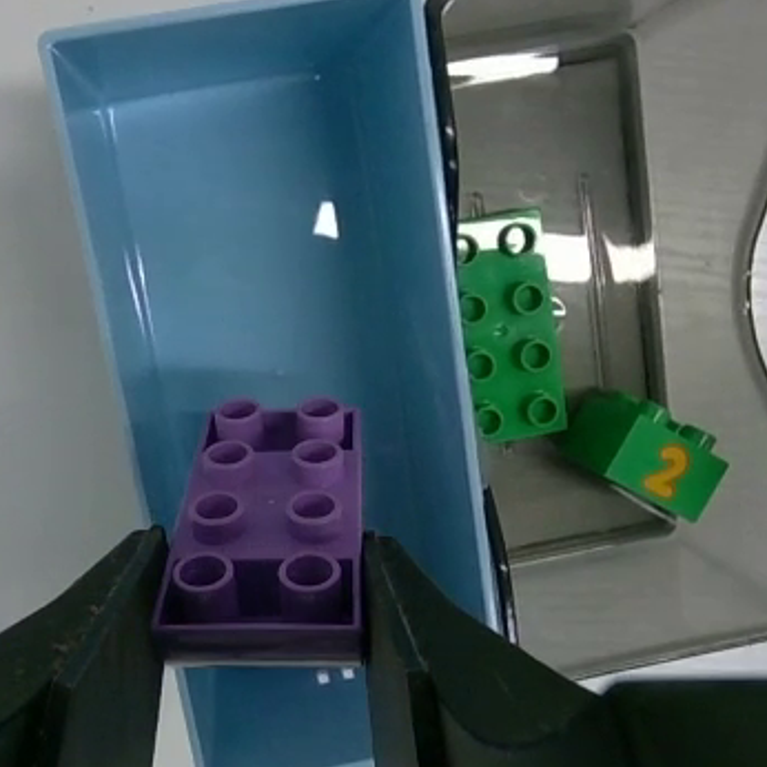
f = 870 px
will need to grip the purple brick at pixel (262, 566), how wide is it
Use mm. 30 millimeters
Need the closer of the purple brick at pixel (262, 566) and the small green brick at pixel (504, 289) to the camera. the purple brick
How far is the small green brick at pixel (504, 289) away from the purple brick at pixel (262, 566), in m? 0.137 meters
